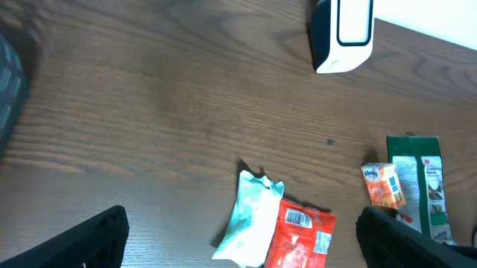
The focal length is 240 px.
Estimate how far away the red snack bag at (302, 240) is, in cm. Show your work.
Physical size ≈ 9.0 cm
Endpoints: (274, 233), (329, 247)
Apparent size = √((329 - 274)² + (247 - 233)²) = 57 px
Depth = focal length · physical size / apparent size = 240 · 9.0 / 57 = 37.9 cm
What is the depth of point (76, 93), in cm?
31.8
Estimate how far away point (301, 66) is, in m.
0.434
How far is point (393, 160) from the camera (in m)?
0.467
